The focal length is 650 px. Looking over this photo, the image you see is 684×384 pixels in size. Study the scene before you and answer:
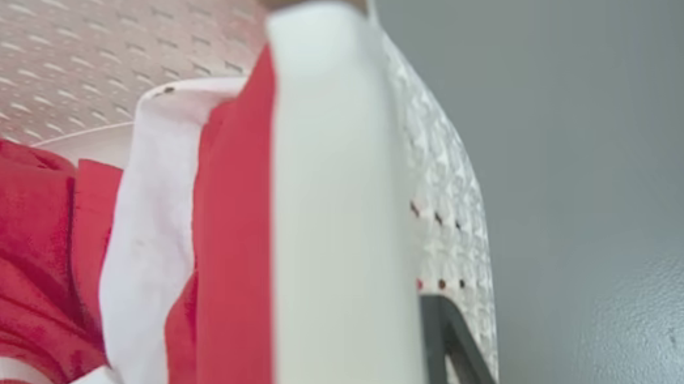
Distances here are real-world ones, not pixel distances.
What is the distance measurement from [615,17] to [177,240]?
15.6 cm

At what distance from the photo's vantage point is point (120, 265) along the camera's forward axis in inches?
6.44

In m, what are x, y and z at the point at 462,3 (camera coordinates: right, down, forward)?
(0.043, -0.067, 0.235)

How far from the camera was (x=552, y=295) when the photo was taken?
0.201 metres

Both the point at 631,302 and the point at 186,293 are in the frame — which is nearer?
the point at 186,293

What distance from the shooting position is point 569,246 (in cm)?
20.2

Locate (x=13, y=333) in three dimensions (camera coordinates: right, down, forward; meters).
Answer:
(-0.090, 0.039, 0.174)

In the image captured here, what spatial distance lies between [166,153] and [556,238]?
12.2 centimetres

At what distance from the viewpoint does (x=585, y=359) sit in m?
0.194

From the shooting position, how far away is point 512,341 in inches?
7.96

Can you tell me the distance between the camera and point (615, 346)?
191mm

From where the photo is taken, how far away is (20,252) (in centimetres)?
18.5

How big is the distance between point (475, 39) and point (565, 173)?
0.058 m

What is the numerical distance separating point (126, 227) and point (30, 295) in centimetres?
3.7

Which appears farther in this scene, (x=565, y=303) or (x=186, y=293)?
(x=565, y=303)

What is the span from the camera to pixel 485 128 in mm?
221

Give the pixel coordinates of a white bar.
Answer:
(335, 316)
